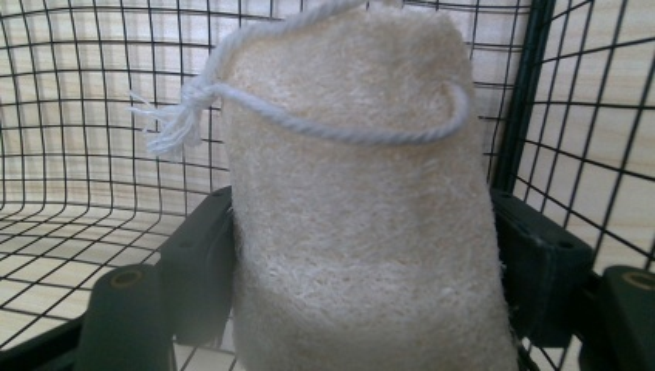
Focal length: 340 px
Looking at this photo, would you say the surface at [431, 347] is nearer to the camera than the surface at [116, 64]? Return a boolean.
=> true
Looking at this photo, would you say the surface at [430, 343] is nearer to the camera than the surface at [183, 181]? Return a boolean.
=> true
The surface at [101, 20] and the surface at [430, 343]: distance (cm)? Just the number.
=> 17.7
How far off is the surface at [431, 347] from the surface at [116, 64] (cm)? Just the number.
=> 16.6
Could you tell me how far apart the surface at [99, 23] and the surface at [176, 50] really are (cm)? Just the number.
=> 3.9
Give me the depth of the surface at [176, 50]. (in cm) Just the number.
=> 14.3
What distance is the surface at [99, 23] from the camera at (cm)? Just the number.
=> 14.7
